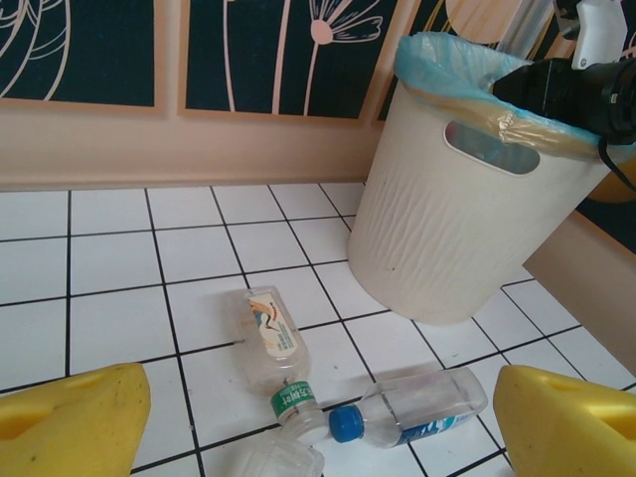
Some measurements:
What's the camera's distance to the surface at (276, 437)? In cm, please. 33
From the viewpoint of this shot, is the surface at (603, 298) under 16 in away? no
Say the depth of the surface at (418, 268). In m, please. 0.47
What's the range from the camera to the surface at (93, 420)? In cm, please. 7
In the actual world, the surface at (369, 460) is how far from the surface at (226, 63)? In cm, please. 54
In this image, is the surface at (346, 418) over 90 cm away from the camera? no
